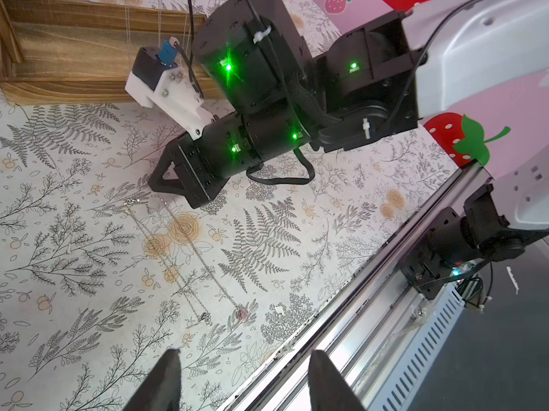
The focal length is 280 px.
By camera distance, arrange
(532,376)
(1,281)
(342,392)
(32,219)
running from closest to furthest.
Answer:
(342,392)
(1,281)
(32,219)
(532,376)

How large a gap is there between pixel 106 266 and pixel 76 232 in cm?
5.0

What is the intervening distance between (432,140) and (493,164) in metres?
0.174

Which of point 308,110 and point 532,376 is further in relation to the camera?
point 532,376

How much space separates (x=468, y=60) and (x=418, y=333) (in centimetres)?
34.8

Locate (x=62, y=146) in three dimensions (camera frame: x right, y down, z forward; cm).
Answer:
(-26.6, -6.9, 32.3)

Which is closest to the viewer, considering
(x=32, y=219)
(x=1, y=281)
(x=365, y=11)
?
(x=1, y=281)

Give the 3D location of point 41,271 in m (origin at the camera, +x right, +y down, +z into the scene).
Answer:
(-0.241, 0.064, 0.266)

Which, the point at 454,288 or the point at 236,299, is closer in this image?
the point at 236,299

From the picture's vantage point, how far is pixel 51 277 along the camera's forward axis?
26.8cm

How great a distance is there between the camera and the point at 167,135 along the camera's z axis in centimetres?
38.6

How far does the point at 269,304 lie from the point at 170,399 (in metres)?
0.277

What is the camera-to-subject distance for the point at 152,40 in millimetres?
449

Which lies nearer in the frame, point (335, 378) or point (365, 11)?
point (335, 378)

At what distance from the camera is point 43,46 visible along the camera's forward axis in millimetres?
365

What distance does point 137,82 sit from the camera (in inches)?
10.03

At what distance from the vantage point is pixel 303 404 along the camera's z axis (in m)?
0.319

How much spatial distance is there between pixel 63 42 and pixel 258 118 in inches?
14.21

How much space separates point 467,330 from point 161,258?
0.459 meters

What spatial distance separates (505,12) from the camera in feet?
0.587

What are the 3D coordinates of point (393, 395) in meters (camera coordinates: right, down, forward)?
(0.146, 0.221, 0.359)

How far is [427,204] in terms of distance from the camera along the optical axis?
0.541 m

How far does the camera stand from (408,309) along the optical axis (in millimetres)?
424
